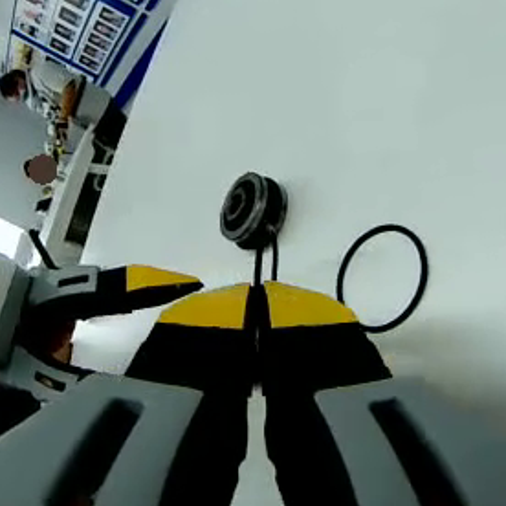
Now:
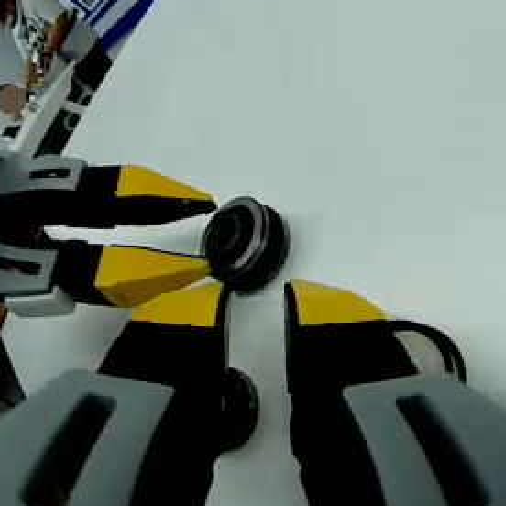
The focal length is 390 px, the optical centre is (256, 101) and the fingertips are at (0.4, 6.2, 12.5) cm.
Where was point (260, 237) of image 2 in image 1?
[260, 200]
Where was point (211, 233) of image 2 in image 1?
[225, 206]
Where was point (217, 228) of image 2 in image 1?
[229, 202]
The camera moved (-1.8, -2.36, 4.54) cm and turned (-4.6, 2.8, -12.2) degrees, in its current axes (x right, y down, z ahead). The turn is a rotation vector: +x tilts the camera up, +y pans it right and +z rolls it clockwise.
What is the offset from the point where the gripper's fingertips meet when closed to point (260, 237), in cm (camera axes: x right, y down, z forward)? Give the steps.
In image 1: (260, 200)
Lens distortion: small
Corrected for the turn = (260, 200) rotated by (4.6, -2.8, 12.2) degrees = (224, 164)
Disparity in y = 164 - 237 = -73 px
Pixels from centre = 164 - 101 = 63 px
Depth = (focal length * move down - pixels from centre * move ahead) / disparity = (390 * (-2.36) - 63 * 4.54) / (-73) = (-920.4 - 286.02) / (-73) = -1206.42 / (-73) = 16.5 cm
Right of the camera ≈ 0.1 cm
Down from the camera ≈ 6.0 cm
From the fingertips = (right, down, depth) - fingertips = (0.1, 6.0, 16.5) - (0.4, 6.2, 12.5) = (-0.3, -0.2, 4.0) cm
Between the fingers? no
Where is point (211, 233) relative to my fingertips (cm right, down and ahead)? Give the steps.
In image 1: (225, 206)
Lens distortion: small
Corrected for the turn = (225, 206) rotated by (4.6, -2.8, 12.2) degrees = (189, 163)
Disparity in y = 163 - 233 = -70 px
Pixels from centre = 163 - 101 = 62 px
Depth = (focal length * move down - pixels from centre * move ahead) / disparity = (390 * (-2.36) - 62 * 4.54) / (-70) = (-920.4 - 281.48) / (-70) = -1201.88 / (-70) = 17.2 cm
Right of the camera ≈ -2.1 cm
Down from the camera ≈ 6.1 cm
From the fingertips = (right, down, depth) - fingertips = (-2.1, 6.1, 17.2) - (0.4, 6.2, 12.5) = (-2.5, -0.1, 4.7) cm
Between the fingers? no
